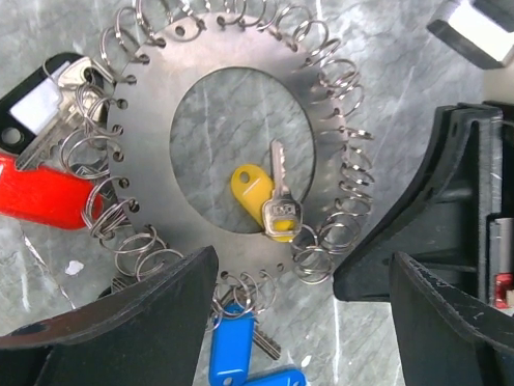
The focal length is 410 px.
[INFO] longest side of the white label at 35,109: 1.9 cm
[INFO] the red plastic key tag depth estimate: 15.8 cm
